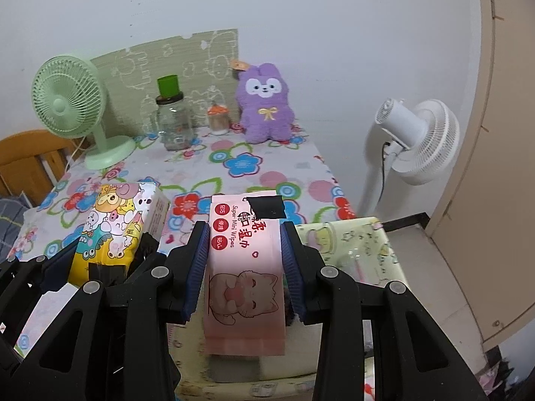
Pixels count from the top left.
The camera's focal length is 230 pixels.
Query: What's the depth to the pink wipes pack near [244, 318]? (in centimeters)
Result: 9.4cm
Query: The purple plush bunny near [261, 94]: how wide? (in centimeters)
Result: 11.8cm
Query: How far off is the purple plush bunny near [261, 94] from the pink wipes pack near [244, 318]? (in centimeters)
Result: 52.2cm
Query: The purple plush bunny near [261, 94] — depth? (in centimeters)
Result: 54.7cm
